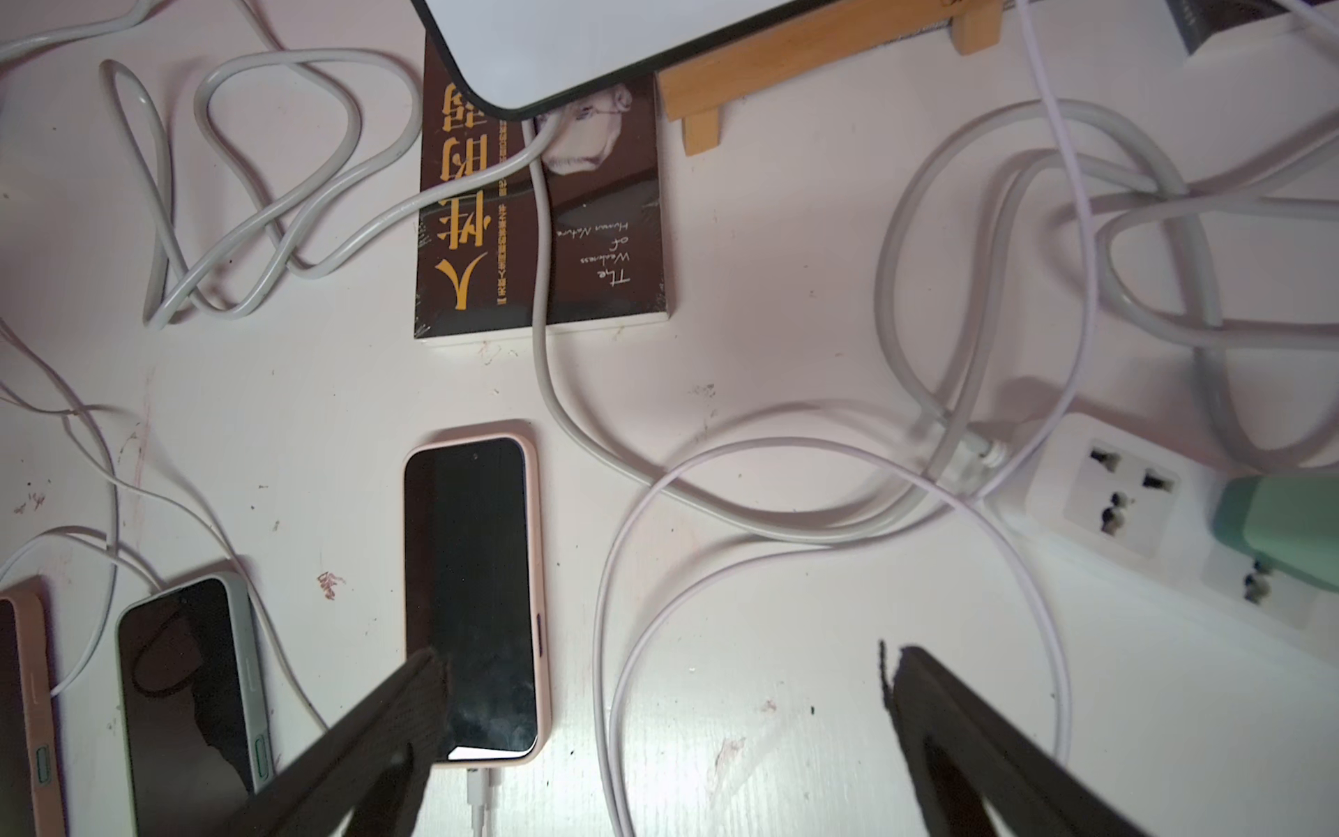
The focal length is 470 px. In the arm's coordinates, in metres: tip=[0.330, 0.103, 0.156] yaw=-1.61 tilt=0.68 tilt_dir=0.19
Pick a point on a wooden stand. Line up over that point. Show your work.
Wooden stand: pixel (797, 58)
Spot straight below the gripper: (709, 586)
Gap right in the picture ≈ 0.045 m
Gap up in the picture ≈ 0.225 m
Picture right, in the arm's axes = (cos(yaw), sin(yaw)) = (cos(-1.61), sin(-1.61)) = (-0.039, -0.999)
Picture up, in the arm's axes = (-sin(yaw), cos(yaw)) = (0.999, -0.039)
Move = gap right · picture right + gap up · picture up = 0.045 · (-0.039, -0.999) + 0.225 · (0.999, -0.039) = (0.223, -0.054) m
New position = tip + move = (0.330, 0.103) + (0.223, -0.054) = (0.553, 0.049) m
Distance to move = √(0.223² + (-0.054)²) = 0.229 m
Lined up already (within 0.02 m)? 0.229 ≥ 0.02, so no
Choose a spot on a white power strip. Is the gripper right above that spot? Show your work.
White power strip: pixel (1130, 492)
Spot straight below the gripper: (709, 586)
Gap right in the picture ≈ 0.166 m
Gap up in the picture ≈ 0.041 m
Picture right, in the arm's axes = (cos(yaw), sin(yaw)) = (cos(-1.61), sin(-1.61)) = (-0.039, -0.999)
Picture up, in the arm's axes = (-sin(yaw), cos(yaw)) = (0.999, -0.039)
Move = gap right · picture right + gap up · picture up = 0.166 · (-0.039, -0.999) + 0.041 · (0.999, -0.039) = (0.034, -0.167) m
New position = tip + move = (0.330, 0.103) + (0.034, -0.167) = (0.364, -0.064) m
Distance to move = √(0.034² + (-0.167)²) = 0.170 m
Lined up (within 0.02 m)? 0.170 ≥ 0.02, so no
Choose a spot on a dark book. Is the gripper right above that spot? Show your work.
Dark book: pixel (471, 217)
Spot straight below the gripper: (709, 586)
Gap right in the picture ≈ -0.136 m
Gap up in the picture ≈ 0.187 m
Picture right, in the arm's axes = (cos(yaw), sin(yaw)) = (cos(-1.61), sin(-1.61)) = (-0.039, -0.999)
Picture up, in the arm's axes = (-sin(yaw), cos(yaw)) = (0.999, -0.039)
Move = gap right · picture right + gap up · picture up = -0.136 · (-0.039, -0.999) + 0.187 · (0.999, -0.039) = (0.192, 0.129) m
New position = tip + move = (0.330, 0.103) + (0.192, 0.129) = (0.522, 0.232) m
Distance to move = √(0.192² + 0.129²) = 0.231 m
Lined up (within 0.02 m)? 0.231 ≥ 0.02, so no
